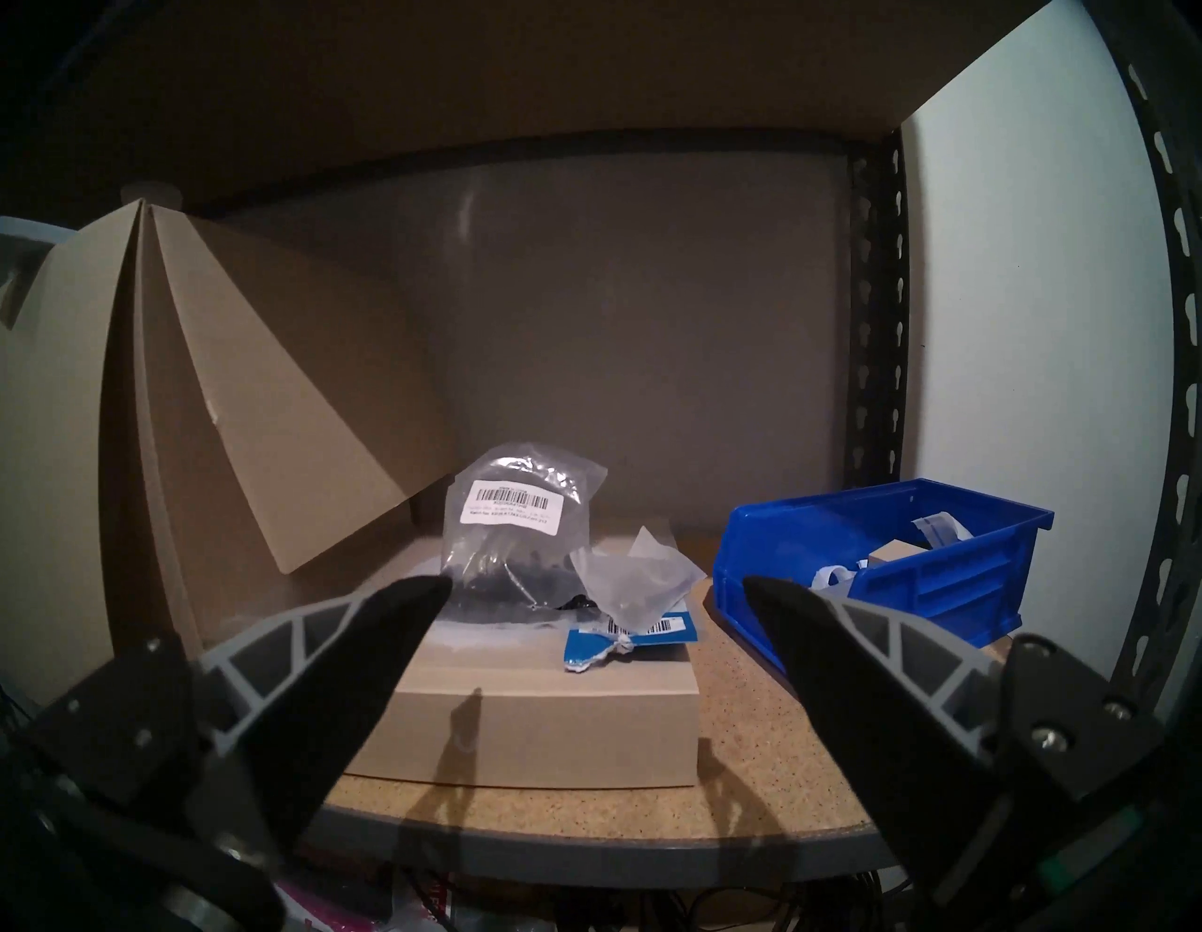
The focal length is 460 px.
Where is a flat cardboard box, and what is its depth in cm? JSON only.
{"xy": [553, 709], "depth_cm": 16.3}
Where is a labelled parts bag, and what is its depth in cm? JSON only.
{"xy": [513, 540], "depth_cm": 21.6}
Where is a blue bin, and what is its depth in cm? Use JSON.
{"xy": [911, 585], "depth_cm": 20.1}
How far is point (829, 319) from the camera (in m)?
0.409
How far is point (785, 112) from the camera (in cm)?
31.7
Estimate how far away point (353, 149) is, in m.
0.345
